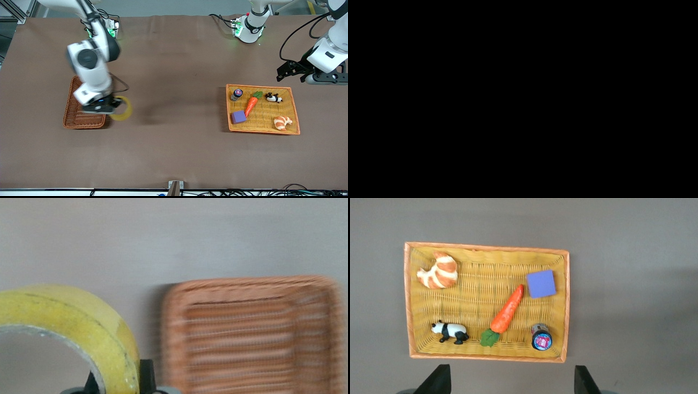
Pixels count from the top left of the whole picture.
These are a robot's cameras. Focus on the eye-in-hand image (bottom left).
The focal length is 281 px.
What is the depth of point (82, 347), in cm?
11.9
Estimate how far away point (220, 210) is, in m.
0.42
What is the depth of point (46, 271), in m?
0.38
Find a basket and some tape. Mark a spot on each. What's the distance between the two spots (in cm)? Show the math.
Basket: pixel (256, 351), depth ≈ 41.5 cm
Tape: pixel (54, 315), depth ≈ 11.6 cm
Gap across the image ≈ 22.9 cm
Depth gap = 41.5 - 11.6 = 29.9 cm
Distance = √(gap across the image² + depth gap²) = √(22.9² + 29.9²) = 37.7 cm
